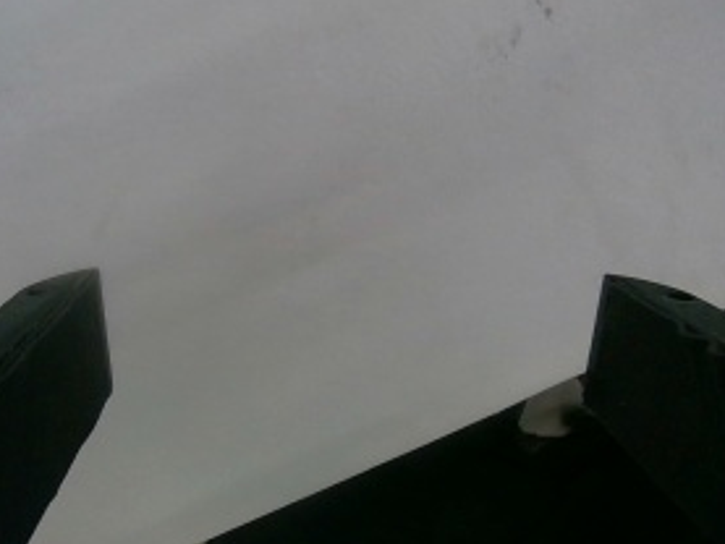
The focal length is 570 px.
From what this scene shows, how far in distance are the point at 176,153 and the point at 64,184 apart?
3.8cm

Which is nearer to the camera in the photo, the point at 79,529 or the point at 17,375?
the point at 17,375

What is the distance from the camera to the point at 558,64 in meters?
0.197

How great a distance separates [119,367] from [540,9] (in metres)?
0.185

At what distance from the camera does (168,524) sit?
0.198 meters

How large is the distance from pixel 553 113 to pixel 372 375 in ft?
0.355

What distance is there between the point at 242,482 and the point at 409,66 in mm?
155

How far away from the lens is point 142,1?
17.0 centimetres

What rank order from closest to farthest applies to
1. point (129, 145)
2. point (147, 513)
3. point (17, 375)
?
point (17, 375) < point (129, 145) < point (147, 513)

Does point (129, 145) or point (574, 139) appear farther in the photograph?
point (574, 139)

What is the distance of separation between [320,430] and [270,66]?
0.412 ft

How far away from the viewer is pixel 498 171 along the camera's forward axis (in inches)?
7.83

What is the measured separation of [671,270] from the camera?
0.216 m

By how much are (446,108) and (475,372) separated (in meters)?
0.092

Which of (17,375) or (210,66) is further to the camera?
(210,66)

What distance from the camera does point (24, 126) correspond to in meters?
0.169

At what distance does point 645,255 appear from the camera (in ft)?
0.699

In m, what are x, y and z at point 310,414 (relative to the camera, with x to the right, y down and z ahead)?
(-0.019, 0.050, 0.201)

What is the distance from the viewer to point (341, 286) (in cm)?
19.6

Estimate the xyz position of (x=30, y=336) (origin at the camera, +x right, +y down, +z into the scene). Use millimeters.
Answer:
(-44, 9, 71)

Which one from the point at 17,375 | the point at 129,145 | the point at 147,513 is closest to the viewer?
the point at 17,375

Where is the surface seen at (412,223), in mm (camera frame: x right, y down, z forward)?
(16, -17, 197)

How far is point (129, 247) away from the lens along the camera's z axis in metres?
0.181
